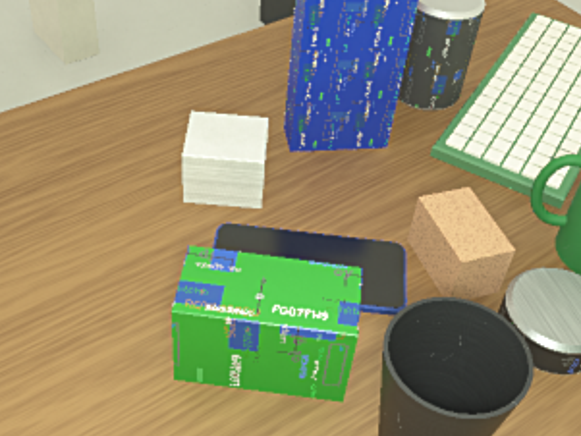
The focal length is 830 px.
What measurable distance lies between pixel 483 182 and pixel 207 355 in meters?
0.343

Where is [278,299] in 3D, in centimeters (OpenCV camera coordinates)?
(-0.8, 5.5, 54.7)

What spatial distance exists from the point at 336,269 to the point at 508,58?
0.435 metres

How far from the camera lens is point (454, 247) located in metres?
0.635

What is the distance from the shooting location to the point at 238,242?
2.232 feet

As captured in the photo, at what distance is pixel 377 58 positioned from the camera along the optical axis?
0.725 metres

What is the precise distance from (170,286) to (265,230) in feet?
0.313

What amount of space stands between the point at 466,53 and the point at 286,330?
39.7 centimetres

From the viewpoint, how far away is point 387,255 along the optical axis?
0.683 m

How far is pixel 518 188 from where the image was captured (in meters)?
0.762

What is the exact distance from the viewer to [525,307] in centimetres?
61.8

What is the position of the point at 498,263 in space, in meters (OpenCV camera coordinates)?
(0.163, 0.036, 0.644)

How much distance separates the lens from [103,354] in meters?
0.598

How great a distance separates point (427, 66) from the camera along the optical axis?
0.808 m
